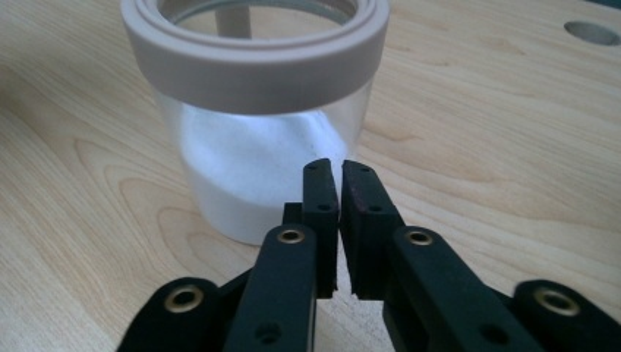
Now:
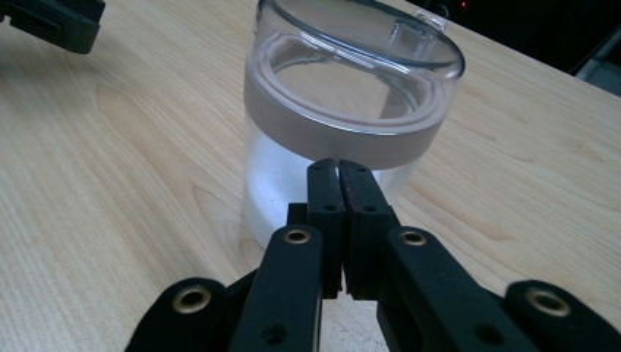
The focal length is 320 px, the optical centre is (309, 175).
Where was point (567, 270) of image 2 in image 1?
[472, 157]
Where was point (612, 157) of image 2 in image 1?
[534, 49]
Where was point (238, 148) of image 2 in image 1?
[125, 97]
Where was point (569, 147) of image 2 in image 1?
[489, 46]
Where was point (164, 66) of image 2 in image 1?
[49, 31]
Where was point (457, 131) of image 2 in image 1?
hidden
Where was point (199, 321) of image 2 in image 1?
on the gripper
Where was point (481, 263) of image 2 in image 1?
[379, 164]
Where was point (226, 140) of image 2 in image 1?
[112, 91]
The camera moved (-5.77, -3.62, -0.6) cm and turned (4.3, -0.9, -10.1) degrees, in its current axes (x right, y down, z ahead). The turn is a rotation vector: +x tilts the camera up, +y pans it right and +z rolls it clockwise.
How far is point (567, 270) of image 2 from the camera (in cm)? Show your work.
Same point in image 1: (472, 157)
Lens distortion: small
With the camera's turn undone = (472, 157) rotated by (-4.3, 0.9, 10.1) degrees = (477, 210)
Shift in x = 477 - 567 = -90 px
Pixels from centre = 477 - 309 = 168 px
Depth = (focal length * move right - pixels from centre * move ahead) / shift = (320 * (-5.77) - 168 * (-0.6)) / (-90) = (-1846.4 - (-100.8)) / (-90) = -1745.6 / (-90) = 19.4 cm
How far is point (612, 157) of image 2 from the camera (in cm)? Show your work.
Same point in image 1: (534, 49)
Lens distortion: small
With the camera's turn undone = (534, 49) rotated by (-4.3, 0.9, 10.1) degrees = (553, 116)
Shift in x = 553 - 612 = -59 px
Pixels from centre = 553 - 309 = 244 px
Depth = (focal length * move right - pixels from centre * move ahead) / shift = (320 * (-5.77) - 244 * (-0.6)) / (-59) = (-1846.4 - (-146.4)) / (-59) = -1700 / (-59) = 28.8 cm
